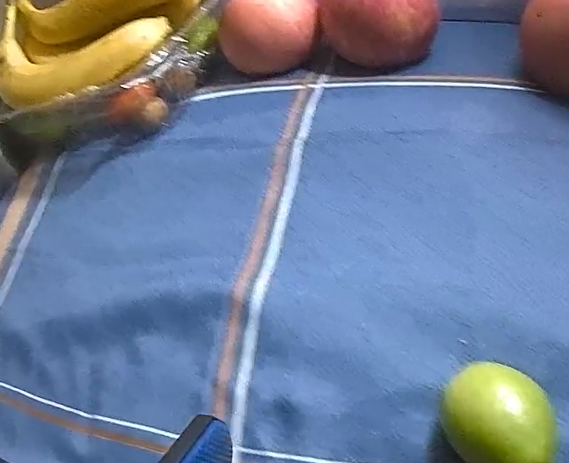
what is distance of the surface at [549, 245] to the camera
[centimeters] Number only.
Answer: 19.1
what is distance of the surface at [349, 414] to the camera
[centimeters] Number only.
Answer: 17.9
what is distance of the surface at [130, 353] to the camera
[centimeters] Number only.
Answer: 22.6
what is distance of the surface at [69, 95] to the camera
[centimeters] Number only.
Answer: 29.3
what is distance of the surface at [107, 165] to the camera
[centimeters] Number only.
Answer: 31.8
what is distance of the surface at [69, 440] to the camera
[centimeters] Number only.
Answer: 20.9
